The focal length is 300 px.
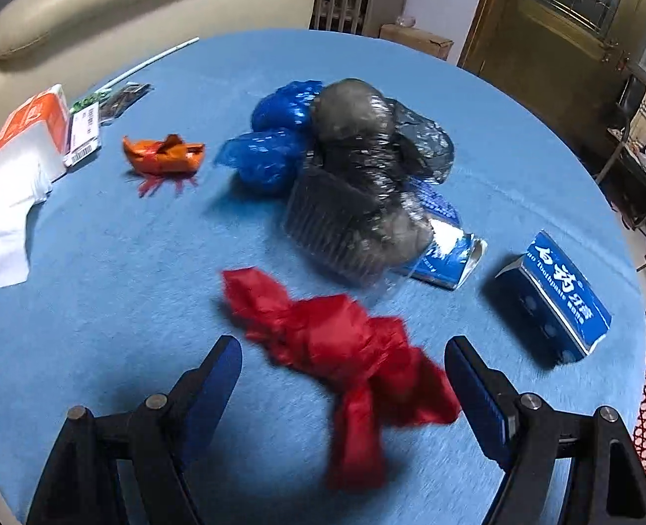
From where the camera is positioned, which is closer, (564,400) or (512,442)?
(512,442)

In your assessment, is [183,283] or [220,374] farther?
[183,283]

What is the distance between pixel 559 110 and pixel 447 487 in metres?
2.755

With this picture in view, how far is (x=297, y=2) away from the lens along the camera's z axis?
631mm

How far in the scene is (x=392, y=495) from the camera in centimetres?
11.6

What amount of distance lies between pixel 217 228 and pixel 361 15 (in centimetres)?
205.5

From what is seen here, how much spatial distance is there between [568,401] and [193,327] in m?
0.252

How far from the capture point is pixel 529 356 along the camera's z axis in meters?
0.164

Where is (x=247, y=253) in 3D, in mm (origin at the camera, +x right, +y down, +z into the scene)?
(-48, -5, 189)

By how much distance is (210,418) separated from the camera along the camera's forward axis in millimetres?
82

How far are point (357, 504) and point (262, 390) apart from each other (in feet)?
0.252

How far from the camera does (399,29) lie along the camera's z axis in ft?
5.344

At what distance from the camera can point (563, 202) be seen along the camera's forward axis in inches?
10.72

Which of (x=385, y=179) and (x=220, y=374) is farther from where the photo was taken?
(x=385, y=179)

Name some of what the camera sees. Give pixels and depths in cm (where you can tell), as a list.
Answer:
- orange wrapper [164, 153]: 20.2 cm
- crumpled red plastic bag [337, 345]: 12.6 cm
- blue table [95, 316]: 15.2 cm
- tissue pack [30, 133]
- blue toothpaste box [559, 296]: 14.9 cm
- clear tray [325, 226]

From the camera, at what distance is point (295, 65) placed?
38.0 cm

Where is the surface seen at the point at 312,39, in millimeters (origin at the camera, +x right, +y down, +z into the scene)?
(-28, -441, 483)

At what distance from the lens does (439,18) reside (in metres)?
1.679
